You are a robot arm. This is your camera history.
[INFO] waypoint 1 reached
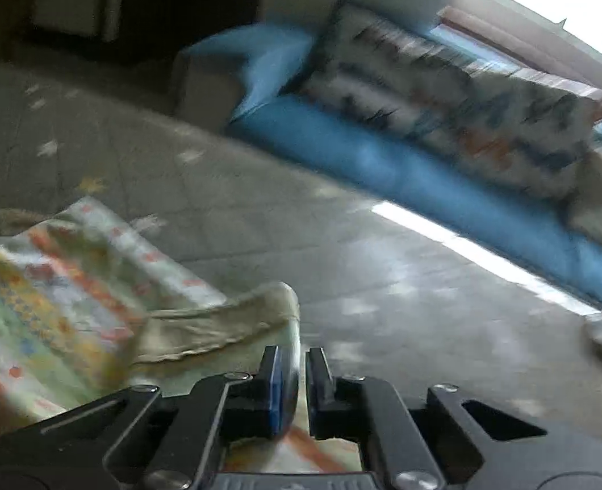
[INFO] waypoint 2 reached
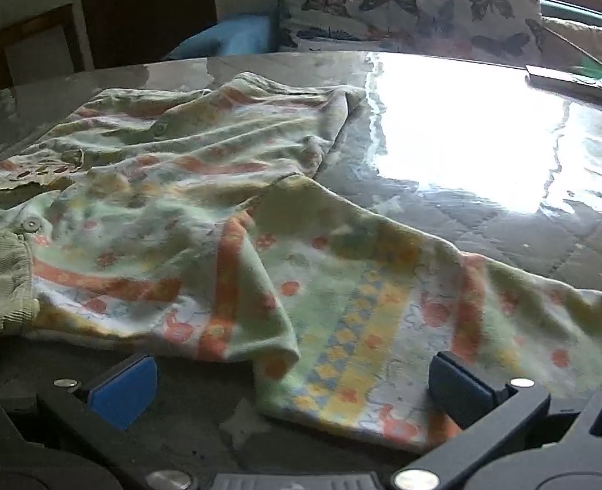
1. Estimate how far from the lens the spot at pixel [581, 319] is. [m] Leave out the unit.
0.17
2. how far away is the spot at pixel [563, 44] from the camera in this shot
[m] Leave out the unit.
1.41
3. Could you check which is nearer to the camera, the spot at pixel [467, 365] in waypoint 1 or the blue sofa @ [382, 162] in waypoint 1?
spot at pixel [467, 365] in waypoint 1
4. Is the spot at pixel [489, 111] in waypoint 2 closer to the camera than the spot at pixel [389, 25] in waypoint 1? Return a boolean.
True
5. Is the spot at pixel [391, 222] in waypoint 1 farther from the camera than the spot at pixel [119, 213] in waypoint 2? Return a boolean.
True
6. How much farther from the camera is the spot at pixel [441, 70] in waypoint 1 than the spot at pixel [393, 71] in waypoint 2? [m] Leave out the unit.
0.96
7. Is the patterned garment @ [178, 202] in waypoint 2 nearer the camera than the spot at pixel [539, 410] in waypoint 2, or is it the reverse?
spot at pixel [539, 410] in waypoint 2
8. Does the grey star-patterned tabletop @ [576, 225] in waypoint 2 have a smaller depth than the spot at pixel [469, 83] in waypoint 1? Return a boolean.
True
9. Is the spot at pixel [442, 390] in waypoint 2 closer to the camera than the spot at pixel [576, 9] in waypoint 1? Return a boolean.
True
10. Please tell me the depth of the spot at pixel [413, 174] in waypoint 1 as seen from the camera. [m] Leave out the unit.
1.25
